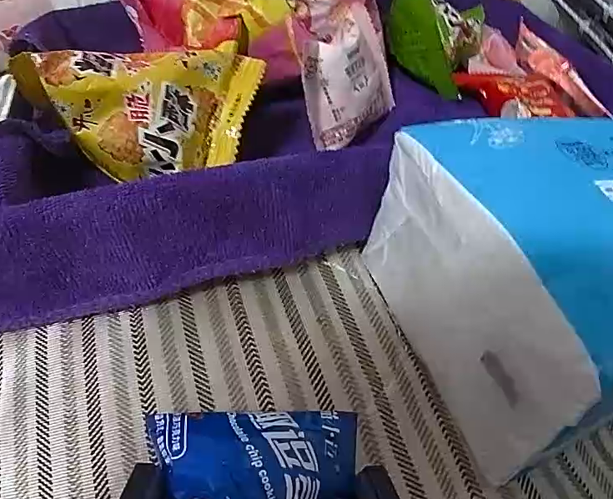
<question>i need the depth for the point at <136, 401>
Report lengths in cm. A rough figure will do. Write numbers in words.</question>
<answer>thirteen centimetres</answer>
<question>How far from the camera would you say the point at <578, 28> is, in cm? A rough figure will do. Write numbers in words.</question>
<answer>thirty-five centimetres</answer>
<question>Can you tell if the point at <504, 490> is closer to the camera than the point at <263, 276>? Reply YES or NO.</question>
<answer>YES</answer>
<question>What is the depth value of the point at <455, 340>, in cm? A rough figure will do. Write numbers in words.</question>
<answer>thirteen centimetres</answer>
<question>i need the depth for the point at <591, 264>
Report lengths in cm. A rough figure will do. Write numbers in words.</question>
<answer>ten centimetres</answer>
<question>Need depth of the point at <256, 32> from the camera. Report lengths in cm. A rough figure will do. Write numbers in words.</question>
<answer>twenty-one centimetres</answer>
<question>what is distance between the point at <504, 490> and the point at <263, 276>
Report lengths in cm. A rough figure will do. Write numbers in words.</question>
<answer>ten centimetres</answer>
